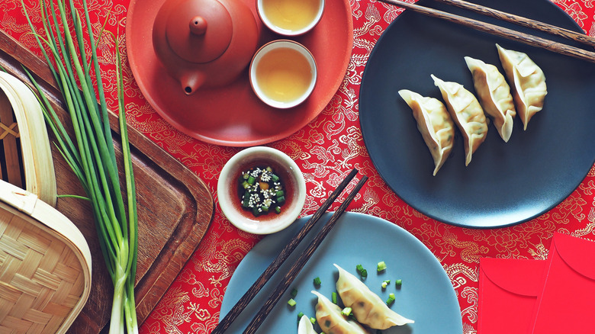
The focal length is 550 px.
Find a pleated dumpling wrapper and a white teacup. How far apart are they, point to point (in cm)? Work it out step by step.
Pleated dumpling wrapper: pixel (464, 114), depth ≈ 49.9 cm
White teacup: pixel (283, 73), depth ≈ 50.2 cm
Gap in the image plane ≈ 17.0 cm
Depth gap = 50.2 - 49.9 = 0.3 cm
Distance = √(gap in the image plane² + depth gap²) = √(17.0² + 0.3²) = 17.0 cm
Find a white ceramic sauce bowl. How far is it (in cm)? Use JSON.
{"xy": [234, 192], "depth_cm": 49.5}
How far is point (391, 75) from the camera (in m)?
0.507
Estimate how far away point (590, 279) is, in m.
0.513
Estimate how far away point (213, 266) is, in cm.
51.2
